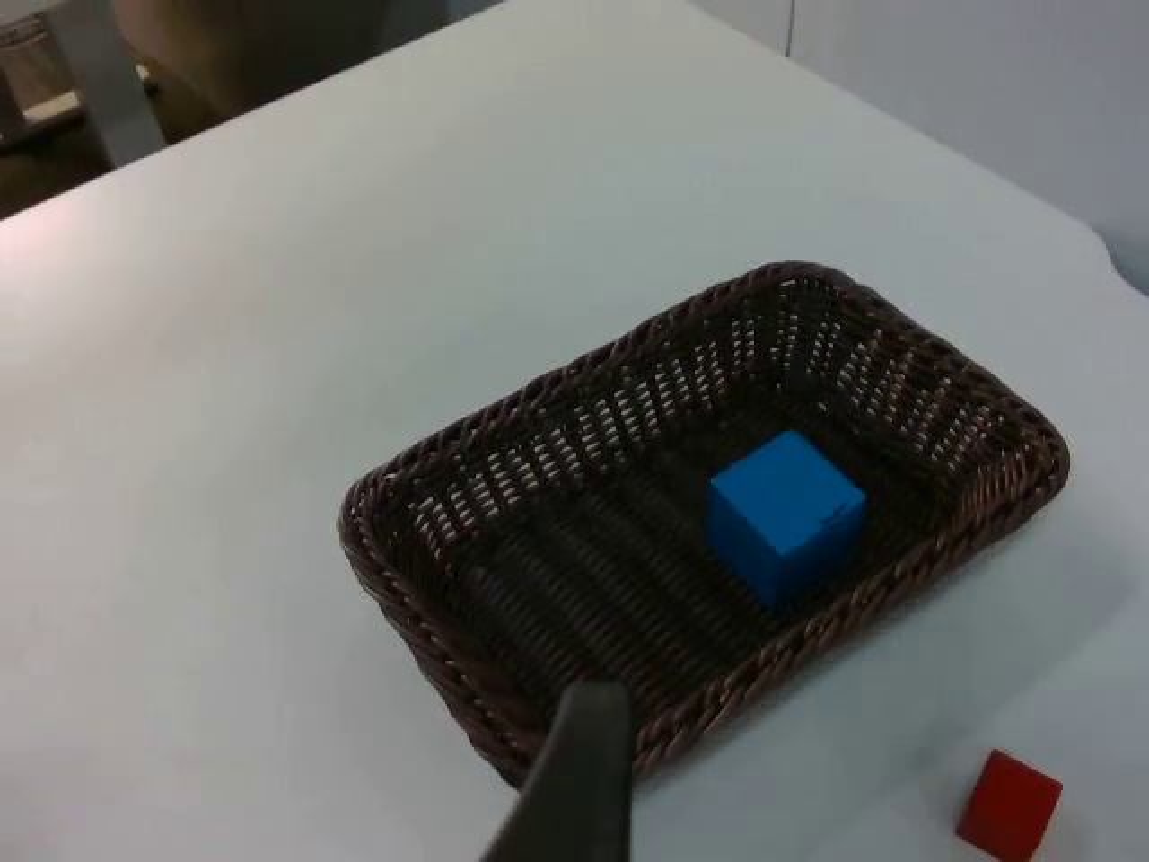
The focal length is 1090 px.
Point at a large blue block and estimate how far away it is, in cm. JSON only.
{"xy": [781, 514], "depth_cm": 47.9}
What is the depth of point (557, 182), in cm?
75.2
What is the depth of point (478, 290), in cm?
68.4
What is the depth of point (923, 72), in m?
0.739
